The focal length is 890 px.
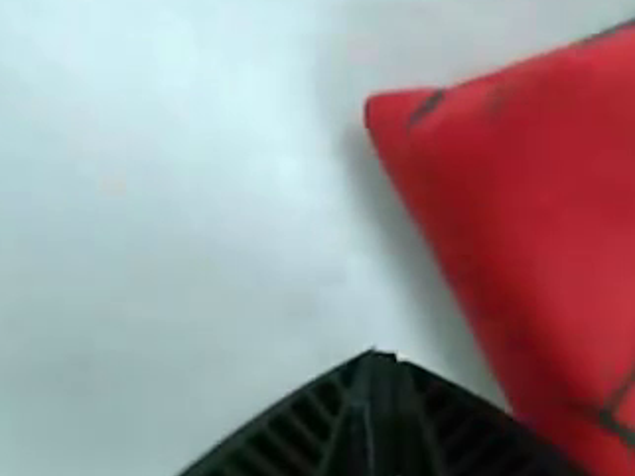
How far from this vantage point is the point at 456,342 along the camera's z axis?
13.7cm

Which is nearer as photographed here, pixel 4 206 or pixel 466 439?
pixel 466 439

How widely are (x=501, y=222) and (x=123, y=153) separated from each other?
56mm

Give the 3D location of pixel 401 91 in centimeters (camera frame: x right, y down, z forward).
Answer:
(1.2, -2.0, 12.4)

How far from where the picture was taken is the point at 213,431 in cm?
14.8

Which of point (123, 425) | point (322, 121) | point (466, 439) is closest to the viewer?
point (466, 439)

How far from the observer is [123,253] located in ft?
0.46

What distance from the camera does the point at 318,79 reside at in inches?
4.98

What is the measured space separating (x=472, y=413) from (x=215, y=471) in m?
0.03

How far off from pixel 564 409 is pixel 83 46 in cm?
8.6

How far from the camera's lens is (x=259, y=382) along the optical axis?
0.14 m

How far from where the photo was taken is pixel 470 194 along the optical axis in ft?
0.40

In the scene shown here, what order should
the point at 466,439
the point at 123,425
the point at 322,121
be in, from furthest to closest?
the point at 123,425
the point at 322,121
the point at 466,439

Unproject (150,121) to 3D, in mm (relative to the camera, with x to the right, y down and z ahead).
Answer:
(-23, -17, 132)

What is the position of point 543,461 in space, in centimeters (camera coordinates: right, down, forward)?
(2.6, 2.6, 10.1)

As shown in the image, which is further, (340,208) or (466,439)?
(340,208)

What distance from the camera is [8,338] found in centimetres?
14.7

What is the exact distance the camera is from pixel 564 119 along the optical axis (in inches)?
4.59

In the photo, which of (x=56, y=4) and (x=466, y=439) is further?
(x=56, y=4)

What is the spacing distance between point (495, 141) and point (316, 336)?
1.70 inches

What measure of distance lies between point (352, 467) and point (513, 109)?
5.1cm

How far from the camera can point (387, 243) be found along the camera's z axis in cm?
13.3
